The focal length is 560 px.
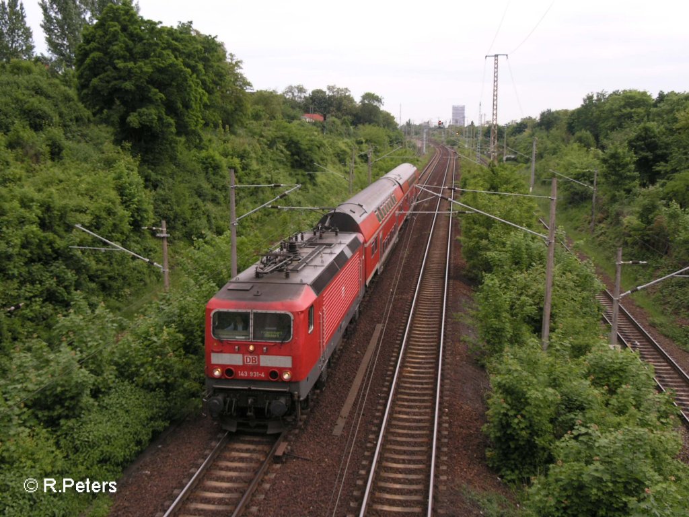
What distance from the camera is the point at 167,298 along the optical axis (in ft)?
56.2

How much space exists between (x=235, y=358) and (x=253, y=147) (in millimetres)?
33964

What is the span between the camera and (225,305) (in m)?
12.7

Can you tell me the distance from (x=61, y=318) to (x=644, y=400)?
13862 millimetres

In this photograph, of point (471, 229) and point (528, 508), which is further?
point (471, 229)

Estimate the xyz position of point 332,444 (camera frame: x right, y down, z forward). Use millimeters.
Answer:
(-274, 4329, 13109)

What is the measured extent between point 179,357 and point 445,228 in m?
27.8

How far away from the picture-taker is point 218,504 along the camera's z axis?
35.4ft

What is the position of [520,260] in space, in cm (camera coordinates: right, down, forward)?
(721, 7, 2309)

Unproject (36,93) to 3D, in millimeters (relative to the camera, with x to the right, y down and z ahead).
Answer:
(-15189, -8151, 27797)

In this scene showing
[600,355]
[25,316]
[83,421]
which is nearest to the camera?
[83,421]

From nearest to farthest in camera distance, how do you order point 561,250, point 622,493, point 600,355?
point 622,493, point 600,355, point 561,250

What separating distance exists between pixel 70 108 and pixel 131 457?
2224cm

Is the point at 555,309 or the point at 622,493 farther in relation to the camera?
the point at 555,309

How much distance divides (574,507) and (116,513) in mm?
8266

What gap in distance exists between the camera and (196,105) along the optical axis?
31.2m

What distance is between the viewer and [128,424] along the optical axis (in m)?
12.6

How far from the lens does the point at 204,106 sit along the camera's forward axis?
3847cm

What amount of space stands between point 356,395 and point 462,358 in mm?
4517

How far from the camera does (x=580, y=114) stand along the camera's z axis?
231 feet

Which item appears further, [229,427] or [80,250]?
[80,250]

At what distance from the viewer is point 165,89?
29172 mm

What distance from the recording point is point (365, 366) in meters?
17.5
